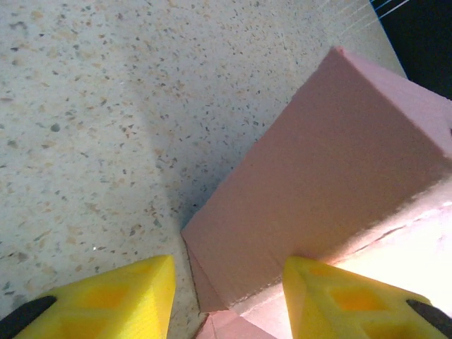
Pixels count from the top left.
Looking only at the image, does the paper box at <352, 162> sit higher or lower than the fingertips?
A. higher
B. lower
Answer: A. higher
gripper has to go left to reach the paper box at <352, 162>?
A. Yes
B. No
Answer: B. No
